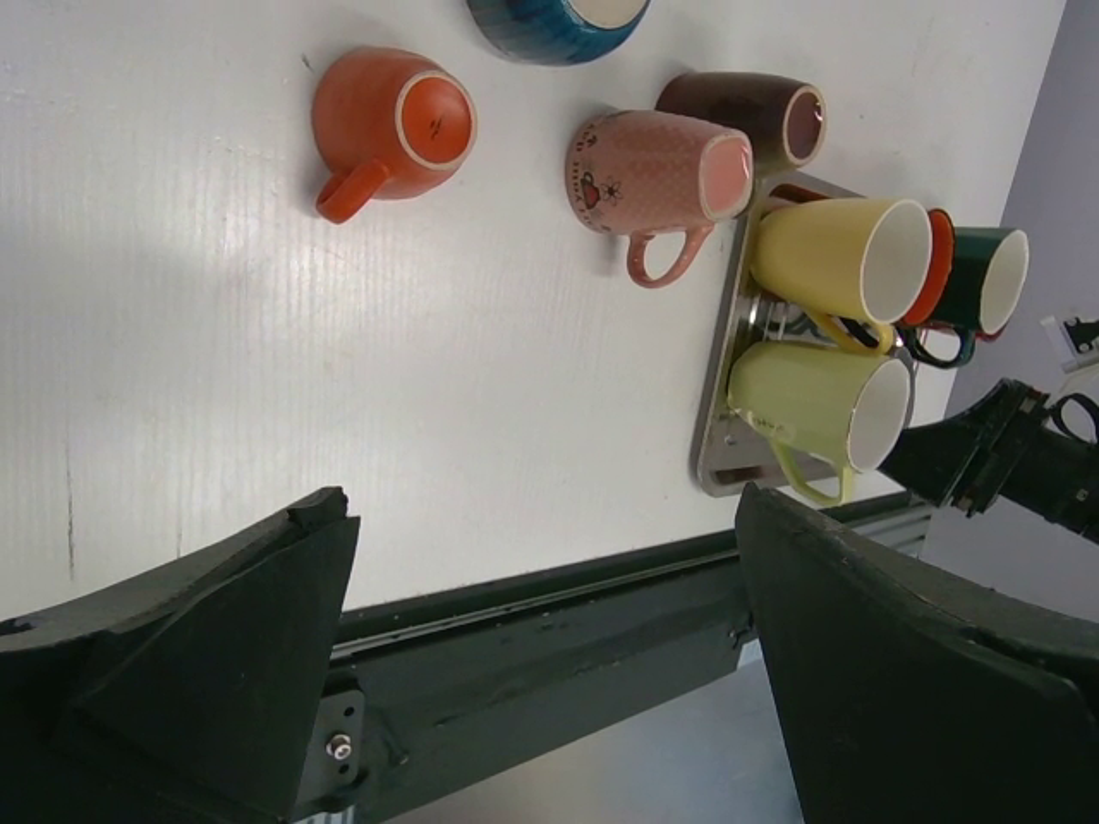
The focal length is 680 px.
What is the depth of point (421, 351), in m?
0.357
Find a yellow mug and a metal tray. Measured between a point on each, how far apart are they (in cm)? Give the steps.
Yellow mug: pixel (830, 404), depth ≈ 44.8 cm
Metal tray: pixel (734, 455), depth ≈ 55.9 cm
Offset across the image ≈ 5.3 cm
Depth offset = 55.9 − 44.8 = 11.1 cm
Total distance = √(offset across the image² + depth offset²) = √(5.3² + 11.1²) = 12.3 cm
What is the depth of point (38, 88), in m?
0.235
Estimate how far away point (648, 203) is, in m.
0.351
